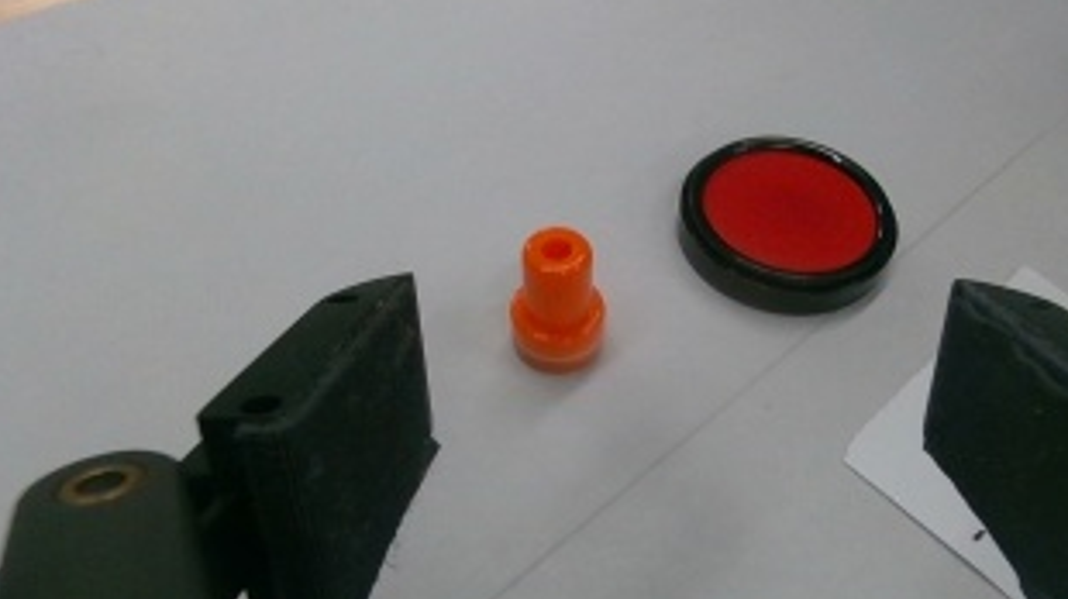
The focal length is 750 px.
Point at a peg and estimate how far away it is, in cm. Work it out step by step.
Pixel: (559, 294)
Opposite edges: (558, 228), (558, 370)
Size in the image = 370 - 228 = 142 px
True size ≈ 3.8 cm
Depth = focal length · true size / size in the image = 750 · 3.8 / 142 = 20.1 cm
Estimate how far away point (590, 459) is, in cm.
19.4
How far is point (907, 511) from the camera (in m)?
0.19
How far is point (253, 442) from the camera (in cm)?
7.2
